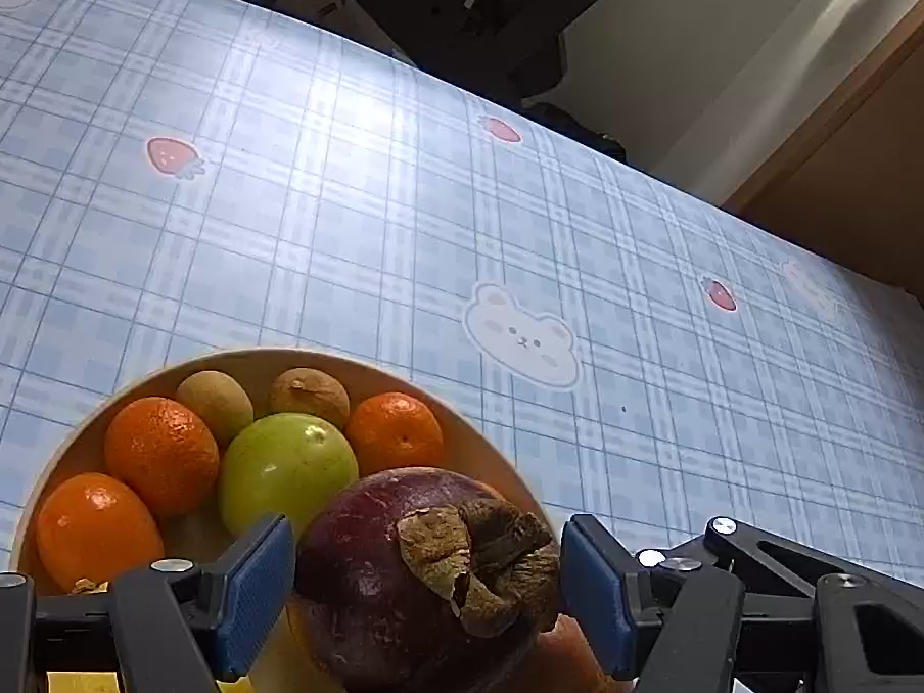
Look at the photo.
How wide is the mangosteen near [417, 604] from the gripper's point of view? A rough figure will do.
2 inches
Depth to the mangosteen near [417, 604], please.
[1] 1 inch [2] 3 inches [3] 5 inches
3
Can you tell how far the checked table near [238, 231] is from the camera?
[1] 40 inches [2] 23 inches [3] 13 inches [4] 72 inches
3
